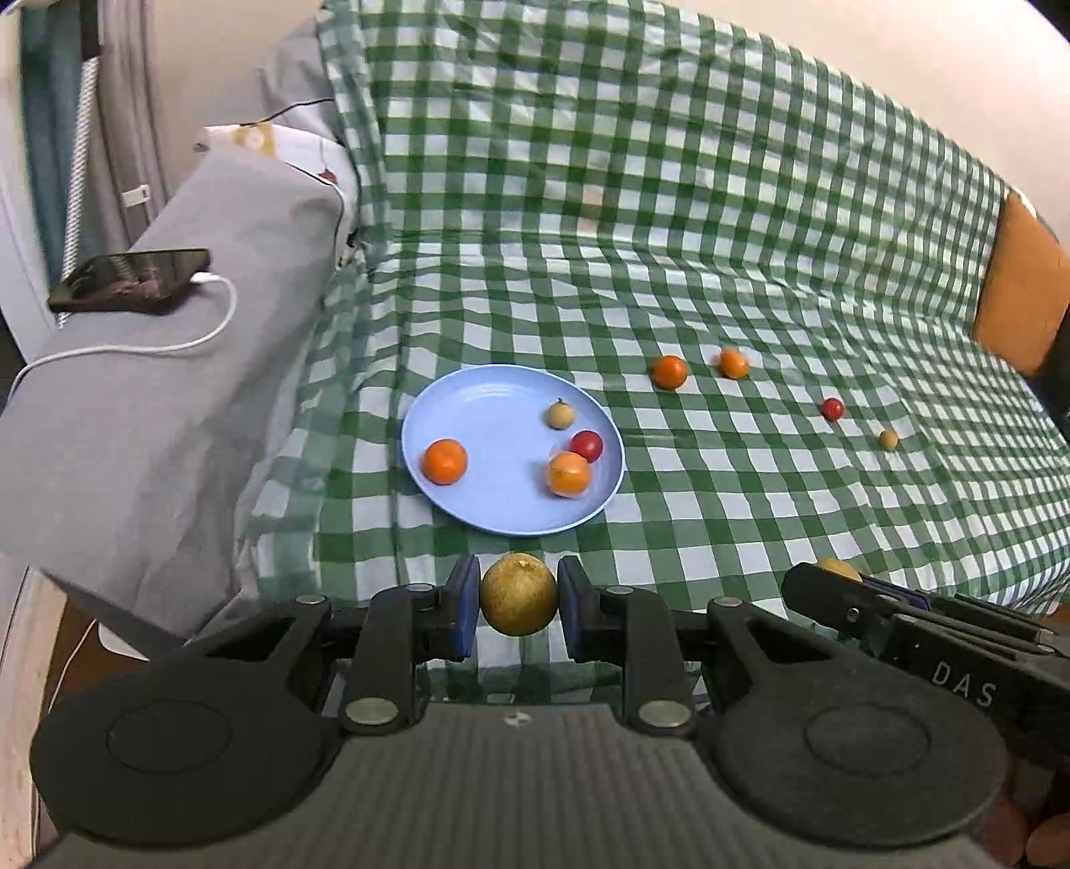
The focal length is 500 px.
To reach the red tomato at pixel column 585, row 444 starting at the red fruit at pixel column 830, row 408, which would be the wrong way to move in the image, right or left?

right

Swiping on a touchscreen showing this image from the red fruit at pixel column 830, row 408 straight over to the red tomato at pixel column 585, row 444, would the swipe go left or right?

left

